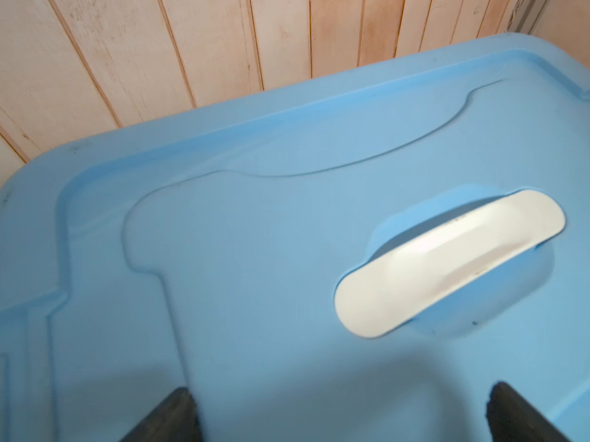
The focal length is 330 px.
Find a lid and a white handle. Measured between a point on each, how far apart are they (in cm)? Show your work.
Lid: at (177, 237), depth ≈ 12.8 cm
White handle: at (394, 287), depth ≈ 12.3 cm
Difference across the image ≈ 8.6 cm
Depth difference = 12.8 - 12.3 = 0.5 cm
Distance = √(difference across the image² + depth difference²) = √(8.6² + 0.5²) = 8.6 cm
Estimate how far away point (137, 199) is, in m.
0.14
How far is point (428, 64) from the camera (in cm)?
20.0
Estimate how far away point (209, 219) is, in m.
0.13
